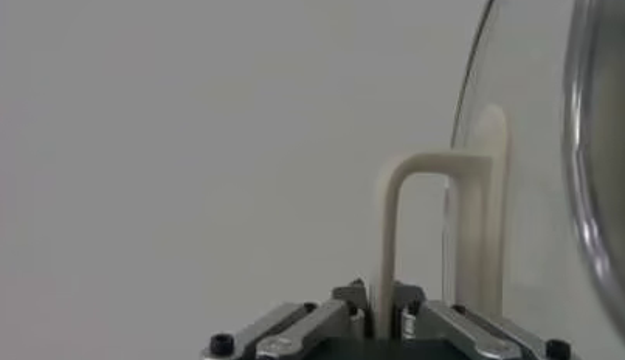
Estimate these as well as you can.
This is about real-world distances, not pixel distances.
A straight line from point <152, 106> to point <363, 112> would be 22.3cm long.
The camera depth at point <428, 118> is 53.0cm.
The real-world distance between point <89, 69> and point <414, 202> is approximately 37.1cm.
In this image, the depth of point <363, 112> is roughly 53.7cm.
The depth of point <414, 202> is 53.5cm.
